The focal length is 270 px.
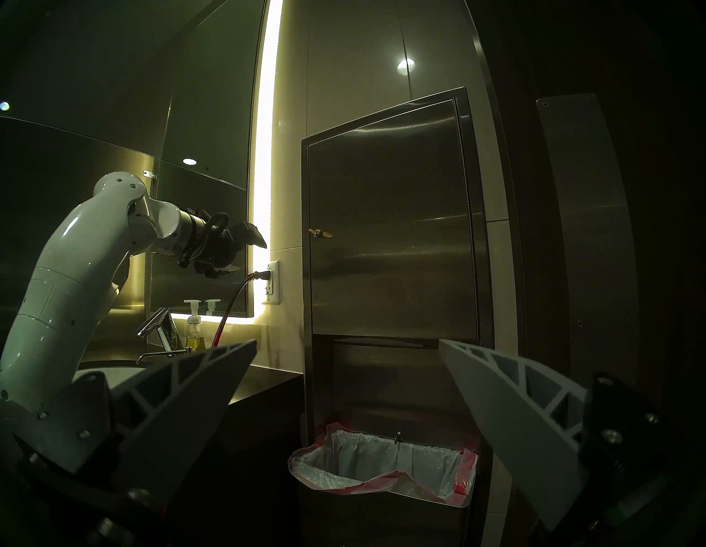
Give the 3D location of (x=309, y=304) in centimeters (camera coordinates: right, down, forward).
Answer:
(-10.0, 8.6, 67.1)

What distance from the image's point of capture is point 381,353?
65.4 cm

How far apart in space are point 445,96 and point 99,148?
136.0 cm

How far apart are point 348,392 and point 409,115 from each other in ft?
2.271

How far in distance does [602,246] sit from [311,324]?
58.2 centimetres

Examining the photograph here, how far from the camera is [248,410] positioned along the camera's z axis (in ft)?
1.678

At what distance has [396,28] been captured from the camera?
602 millimetres

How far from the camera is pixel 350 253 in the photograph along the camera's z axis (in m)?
0.627

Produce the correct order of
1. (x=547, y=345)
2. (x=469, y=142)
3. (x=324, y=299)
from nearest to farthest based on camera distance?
(x=547, y=345)
(x=469, y=142)
(x=324, y=299)

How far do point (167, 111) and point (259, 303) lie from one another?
105.3 cm

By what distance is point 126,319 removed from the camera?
3.684 feet

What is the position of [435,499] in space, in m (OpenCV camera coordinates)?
(0.156, 0.416, 0.421)

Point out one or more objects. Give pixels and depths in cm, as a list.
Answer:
- small brass key [320, 233]: 66.9 cm

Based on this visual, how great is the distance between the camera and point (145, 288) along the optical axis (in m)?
1.170

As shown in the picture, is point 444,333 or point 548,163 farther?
point 444,333

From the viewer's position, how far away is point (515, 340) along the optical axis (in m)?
0.451

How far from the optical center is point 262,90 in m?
0.761

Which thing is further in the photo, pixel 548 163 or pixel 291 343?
pixel 291 343
